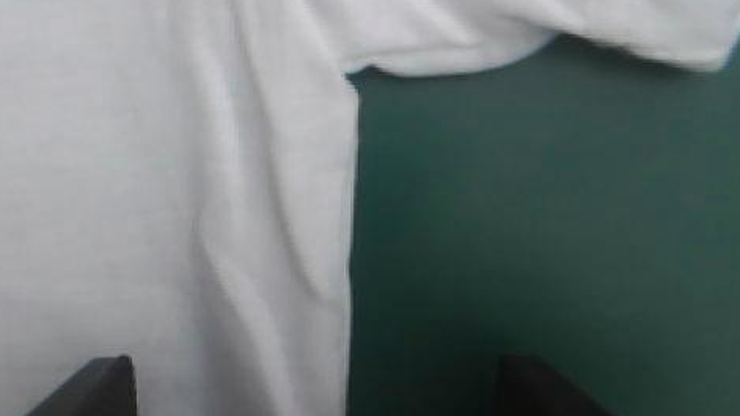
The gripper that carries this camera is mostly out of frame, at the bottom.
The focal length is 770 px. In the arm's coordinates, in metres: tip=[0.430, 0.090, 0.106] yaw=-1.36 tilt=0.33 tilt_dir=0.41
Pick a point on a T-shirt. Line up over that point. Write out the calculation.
T-shirt: at (77, 96)
Going straight down, the gripper lands at: (312, 395)
Gap right in the picture ~ -0.039 m
Gap up in the picture ~ 0.049 m
Picture right, in the arm's axes = (cos(yaw), sin(yaw)) = (cos(-1.36), sin(-1.36)) = (0.209, -0.978)
Picture up, in the arm's axes = (-sin(yaw), cos(yaw)) = (0.978, 0.209)
Move = gap right * picture right + gap up * picture up = -0.039 * (0.209, -0.978) + 0.049 * (0.978, 0.209) = (0.040, 0.048) m
Target = tip + move = (0.430, 0.090) + (0.040, 0.048) = (0.470, 0.138) m
Length of the move = sqrt(0.040**2 + 0.048**2) = 0.062 m
Lined up already (within 0.02 m)? 0.062 >= 0.02, so no
